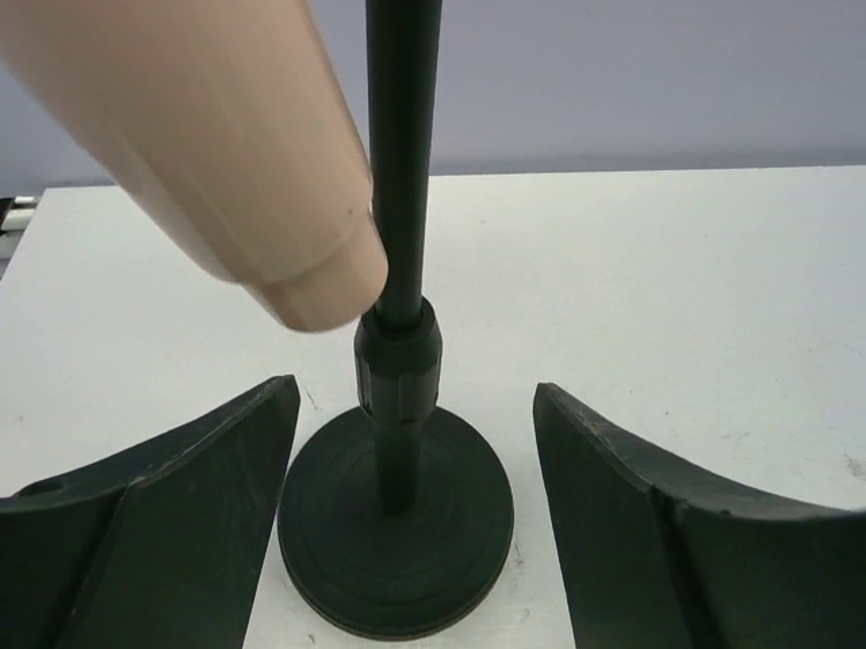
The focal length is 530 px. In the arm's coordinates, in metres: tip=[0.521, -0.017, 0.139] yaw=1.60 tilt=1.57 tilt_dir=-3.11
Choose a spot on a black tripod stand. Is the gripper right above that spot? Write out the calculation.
Black tripod stand: pixel (398, 507)
Spot straight below the gripper: (412, 391)
Offset right in the picture ≈ -0.004 m
Offset up in the picture ≈ 0.007 m, ignoring height (the point only appears below the landing spot because of the viewpoint)
Picture right, in the arm's axes = (cos(yaw), sin(yaw)) = (cos(1.60), sin(1.60)) = (-0.029, 1.000)
Picture up, in the arm's axes = (-sin(yaw), cos(yaw)) = (-1.000, -0.029)
Move = offset right · picture right + offset up · picture up = -0.004 · (-0.029, 1.000) + 0.007 · (-1.000, -0.029) = (-0.007, -0.004) m
Goal = tip + move = (0.521, -0.017) + (-0.007, -0.004) = (0.514, -0.021) m
Distance to move = √((-0.007)² + (-0.004)²) = 0.008 m
Lined up (within 0.02 m)? 0.008 < 0.02, so yes
